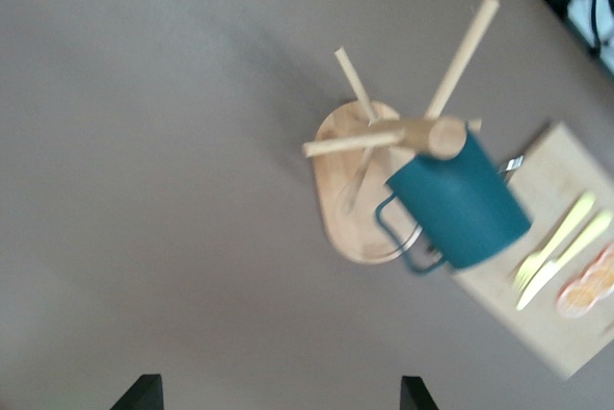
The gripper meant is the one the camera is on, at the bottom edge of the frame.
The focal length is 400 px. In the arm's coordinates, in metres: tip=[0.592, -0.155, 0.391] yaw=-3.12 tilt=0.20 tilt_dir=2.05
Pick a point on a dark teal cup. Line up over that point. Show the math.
Dark teal cup: pixel (463, 206)
Spot straight below the gripper: (272, 217)
Offset right in the image ≈ 0.139 m
Offset up in the image ≈ 0.052 m
Image right, in the arm's axes = (cos(yaw), sin(yaw)) = (cos(-3.12), sin(-3.12)) = (-1.000, -0.022)
Image up, in the arm's axes = (-sin(yaw), cos(yaw)) = (0.022, -1.000)
Move = offset right × image right + offset up × image up = 0.139 × (-1.000, -0.022) + 0.052 × (0.022, -1.000) = (-0.138, -0.055) m
Goal = tip + move = (0.592, -0.155) + (-0.138, -0.055) = (0.454, -0.210) m
Length of the move = √((-0.138)² + (-0.055)²) = 0.149 m
Lined up before moving (within 0.02 m)? 0.149 ≥ 0.02, so no
